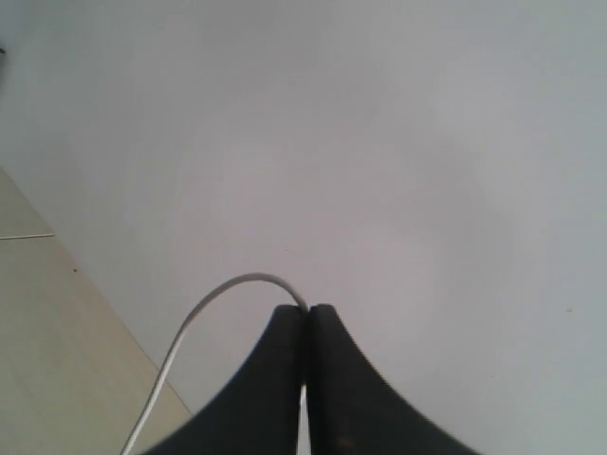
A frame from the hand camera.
the spot at pixel (435, 384) or the spot at pixel (238, 247) in front ... spot at pixel (435, 384)
true distance the spot at pixel (178, 164) to the spot at pixel (487, 130) (centimetres) ... 50.8
the spot at pixel (473, 207) distance to camera (centimetres) ... 53.3
